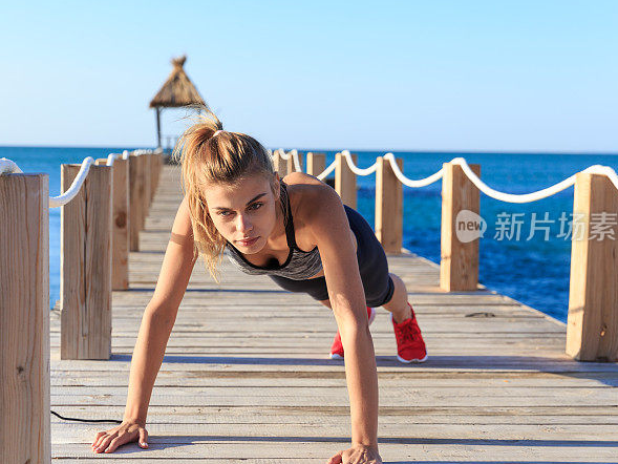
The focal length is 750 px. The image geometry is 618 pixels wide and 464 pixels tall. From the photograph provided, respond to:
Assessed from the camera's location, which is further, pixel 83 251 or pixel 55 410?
pixel 83 251

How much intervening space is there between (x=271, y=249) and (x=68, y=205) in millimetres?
1196

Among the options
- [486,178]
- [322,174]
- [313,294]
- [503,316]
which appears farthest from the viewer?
[486,178]

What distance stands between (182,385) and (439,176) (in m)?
3.00

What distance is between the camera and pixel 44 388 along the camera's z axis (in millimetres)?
1726

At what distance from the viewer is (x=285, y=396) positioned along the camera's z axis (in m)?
3.19

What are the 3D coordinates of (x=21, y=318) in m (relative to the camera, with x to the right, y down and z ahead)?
(-0.64, 0.19, 1.64)

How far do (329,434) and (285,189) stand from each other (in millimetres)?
908

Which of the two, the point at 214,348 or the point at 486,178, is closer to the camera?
the point at 214,348

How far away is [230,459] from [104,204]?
1.50 meters

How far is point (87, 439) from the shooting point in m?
2.63

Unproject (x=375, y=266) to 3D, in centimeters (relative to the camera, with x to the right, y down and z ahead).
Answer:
(29, 15, 335)

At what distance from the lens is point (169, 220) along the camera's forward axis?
1107cm

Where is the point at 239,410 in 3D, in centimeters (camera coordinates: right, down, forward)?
(-28, 71, 298)

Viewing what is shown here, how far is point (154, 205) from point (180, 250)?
11.5 m

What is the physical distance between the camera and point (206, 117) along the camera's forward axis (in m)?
2.52

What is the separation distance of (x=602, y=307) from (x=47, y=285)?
2.92 metres

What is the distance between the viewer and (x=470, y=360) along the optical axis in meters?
3.86

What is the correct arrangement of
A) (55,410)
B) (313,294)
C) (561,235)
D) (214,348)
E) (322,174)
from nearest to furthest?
(55,410) < (313,294) < (214,348) < (322,174) < (561,235)

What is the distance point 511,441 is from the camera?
8.98 ft

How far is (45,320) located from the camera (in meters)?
1.72

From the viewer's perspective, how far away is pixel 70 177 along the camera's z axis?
142 inches

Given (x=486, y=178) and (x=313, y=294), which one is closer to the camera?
(x=313, y=294)
